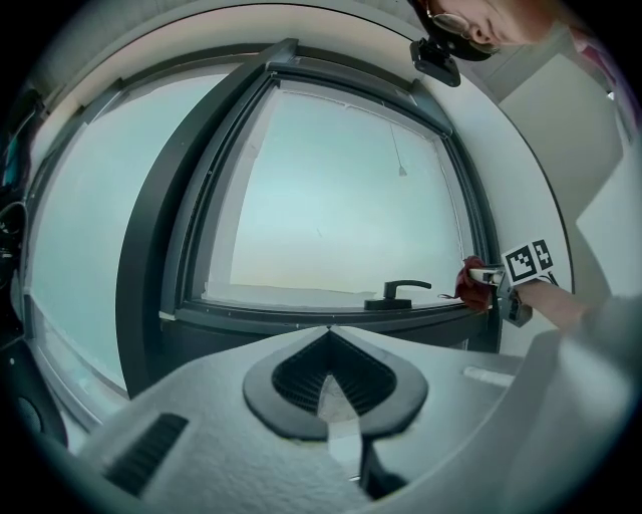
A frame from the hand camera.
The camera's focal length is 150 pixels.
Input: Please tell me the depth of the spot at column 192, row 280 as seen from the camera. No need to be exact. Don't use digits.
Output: twenty-one centimetres
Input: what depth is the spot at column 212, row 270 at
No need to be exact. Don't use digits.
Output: twenty-six centimetres
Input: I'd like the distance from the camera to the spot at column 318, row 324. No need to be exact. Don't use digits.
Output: twenty-three centimetres
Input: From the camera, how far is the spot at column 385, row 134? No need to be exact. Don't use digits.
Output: forty-six centimetres
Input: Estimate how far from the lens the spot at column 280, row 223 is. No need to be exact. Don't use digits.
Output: thirty-one centimetres
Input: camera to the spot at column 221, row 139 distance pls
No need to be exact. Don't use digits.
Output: twenty-three centimetres
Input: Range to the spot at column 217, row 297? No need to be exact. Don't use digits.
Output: twenty-six centimetres
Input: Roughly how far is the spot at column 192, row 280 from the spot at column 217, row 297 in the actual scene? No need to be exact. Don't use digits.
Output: seven centimetres
